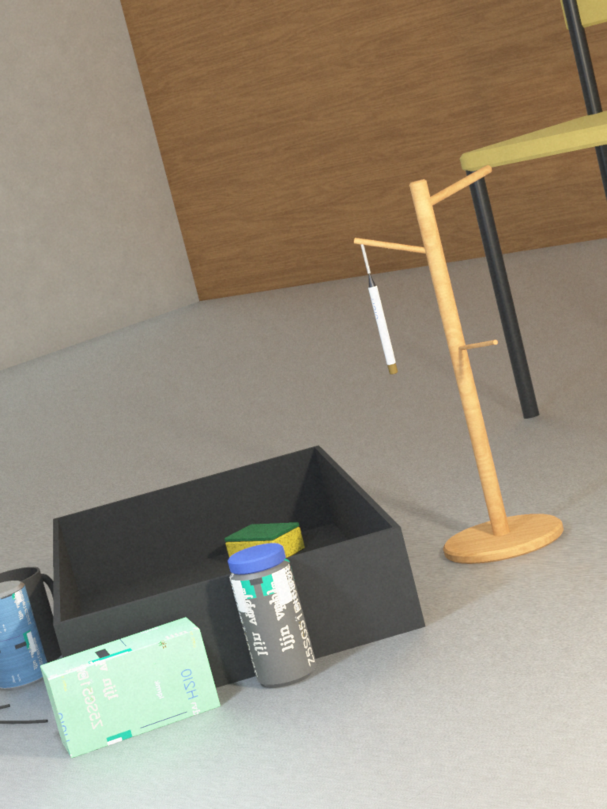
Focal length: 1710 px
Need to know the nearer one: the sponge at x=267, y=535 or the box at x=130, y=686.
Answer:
box
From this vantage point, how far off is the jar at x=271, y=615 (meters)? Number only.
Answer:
1.84
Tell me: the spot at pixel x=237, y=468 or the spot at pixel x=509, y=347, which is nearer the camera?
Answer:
spot at pixel x=237, y=468
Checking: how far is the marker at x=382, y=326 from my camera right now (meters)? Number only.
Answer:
2.17
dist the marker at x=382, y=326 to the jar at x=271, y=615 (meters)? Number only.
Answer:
0.48
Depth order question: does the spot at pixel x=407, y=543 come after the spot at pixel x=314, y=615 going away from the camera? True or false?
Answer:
true
